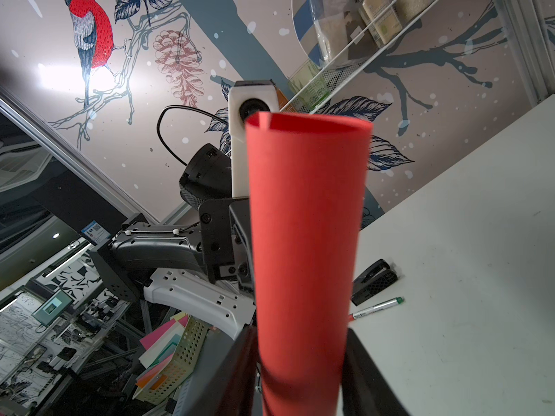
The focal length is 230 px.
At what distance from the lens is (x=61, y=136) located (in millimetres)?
671

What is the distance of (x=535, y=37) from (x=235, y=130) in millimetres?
758

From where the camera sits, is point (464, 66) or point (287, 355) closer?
point (287, 355)

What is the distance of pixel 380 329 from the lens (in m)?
0.412

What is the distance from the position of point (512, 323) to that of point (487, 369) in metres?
0.066

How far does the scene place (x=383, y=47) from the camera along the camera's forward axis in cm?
44.5

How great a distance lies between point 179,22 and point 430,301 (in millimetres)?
758

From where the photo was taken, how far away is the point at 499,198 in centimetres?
41.1

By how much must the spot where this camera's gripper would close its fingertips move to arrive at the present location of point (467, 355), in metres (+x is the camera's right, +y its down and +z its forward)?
(0.249, 0.136, 0.202)

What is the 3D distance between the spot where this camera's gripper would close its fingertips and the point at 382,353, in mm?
377

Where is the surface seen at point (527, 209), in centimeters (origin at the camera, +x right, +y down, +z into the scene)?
(42.1, 0.3, 36.2)

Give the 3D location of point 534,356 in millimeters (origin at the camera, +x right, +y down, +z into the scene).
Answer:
(301, 162, 252)

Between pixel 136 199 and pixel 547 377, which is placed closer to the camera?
pixel 547 377

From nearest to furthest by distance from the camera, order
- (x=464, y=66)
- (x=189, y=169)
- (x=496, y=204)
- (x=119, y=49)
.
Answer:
1. (x=189, y=169)
2. (x=496, y=204)
3. (x=464, y=66)
4. (x=119, y=49)

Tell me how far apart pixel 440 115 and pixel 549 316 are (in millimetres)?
486

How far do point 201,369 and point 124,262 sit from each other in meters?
0.548

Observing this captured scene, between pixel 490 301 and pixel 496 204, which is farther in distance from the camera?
pixel 496 204

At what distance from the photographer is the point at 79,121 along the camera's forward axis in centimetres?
65.5

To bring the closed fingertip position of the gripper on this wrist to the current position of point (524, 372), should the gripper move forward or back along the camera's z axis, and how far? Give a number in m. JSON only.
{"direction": "forward", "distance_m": 0.155}

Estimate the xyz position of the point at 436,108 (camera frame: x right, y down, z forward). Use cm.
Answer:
(41.8, -24.2, 57.9)

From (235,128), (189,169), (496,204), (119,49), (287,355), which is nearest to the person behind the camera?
(287,355)

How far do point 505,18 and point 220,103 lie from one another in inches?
27.31

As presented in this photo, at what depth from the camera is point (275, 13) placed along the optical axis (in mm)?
536

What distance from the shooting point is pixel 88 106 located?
2.103 ft

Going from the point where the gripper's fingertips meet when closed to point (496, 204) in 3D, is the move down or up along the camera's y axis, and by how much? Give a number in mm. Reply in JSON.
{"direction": "up", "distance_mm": 55}

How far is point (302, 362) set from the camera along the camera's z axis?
2.93 inches

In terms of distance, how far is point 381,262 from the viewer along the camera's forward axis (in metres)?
0.479
